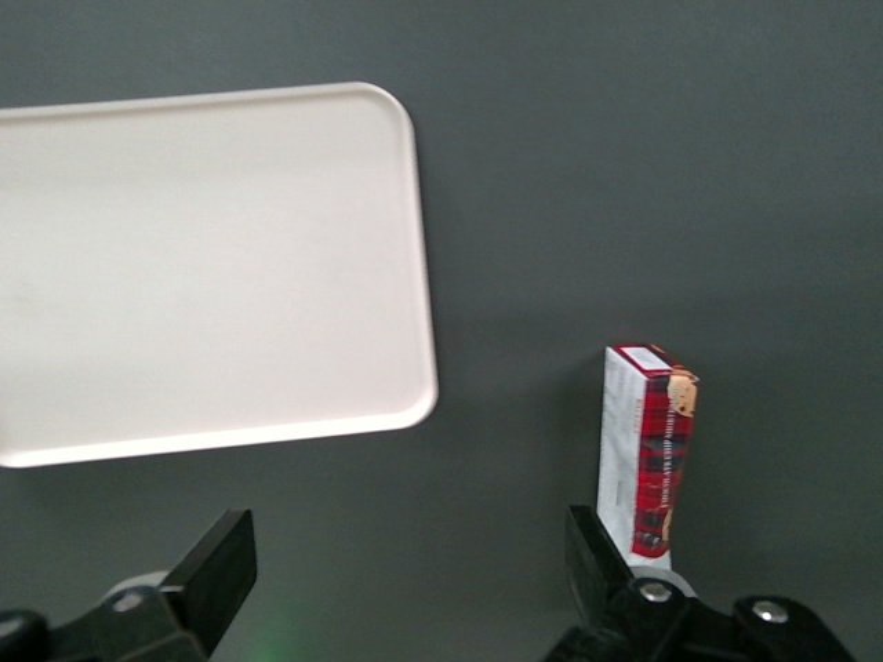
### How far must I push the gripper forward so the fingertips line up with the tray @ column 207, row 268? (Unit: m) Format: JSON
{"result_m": 0.265}

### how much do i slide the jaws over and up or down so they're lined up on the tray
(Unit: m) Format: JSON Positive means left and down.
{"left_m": 0.171, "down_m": -0.064}

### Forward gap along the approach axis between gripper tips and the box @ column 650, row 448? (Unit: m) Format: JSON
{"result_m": 0.224}

